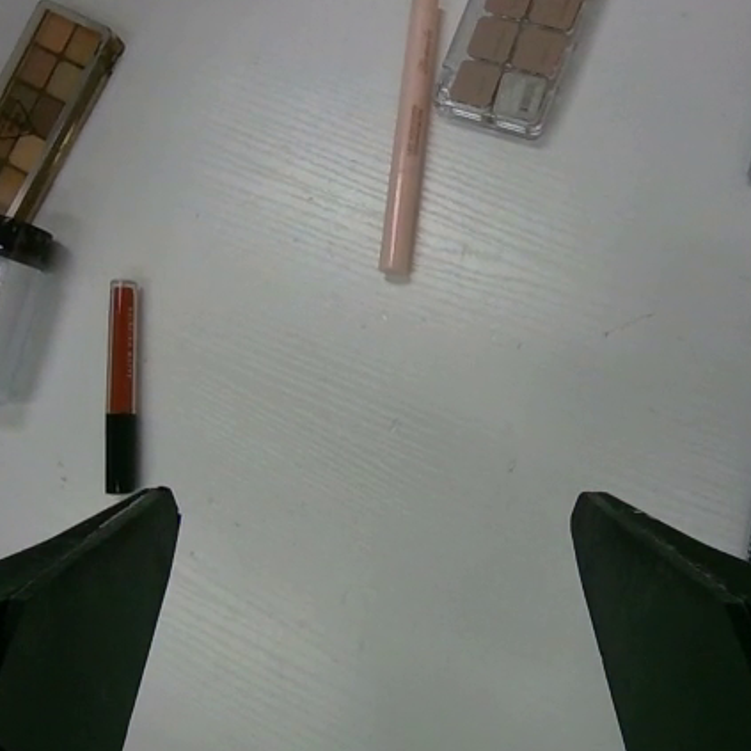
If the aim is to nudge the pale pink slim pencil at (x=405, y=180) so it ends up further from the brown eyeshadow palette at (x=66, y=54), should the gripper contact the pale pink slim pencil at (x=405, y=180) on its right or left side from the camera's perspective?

Left

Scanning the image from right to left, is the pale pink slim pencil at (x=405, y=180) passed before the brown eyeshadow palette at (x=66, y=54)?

Yes

